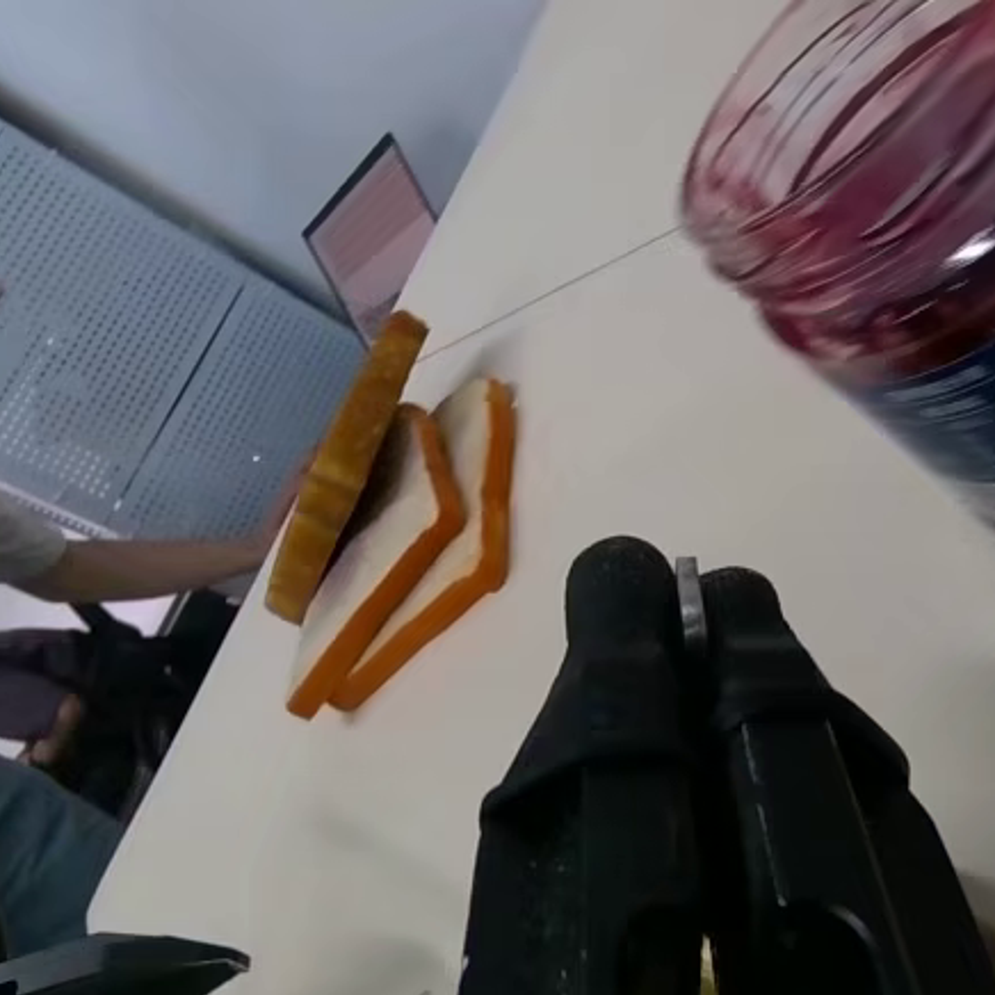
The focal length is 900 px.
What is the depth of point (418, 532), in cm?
31.7
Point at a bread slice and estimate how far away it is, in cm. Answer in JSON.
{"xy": [341, 468], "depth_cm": 34.0}
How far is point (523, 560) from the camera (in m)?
0.301
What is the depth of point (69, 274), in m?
1.280
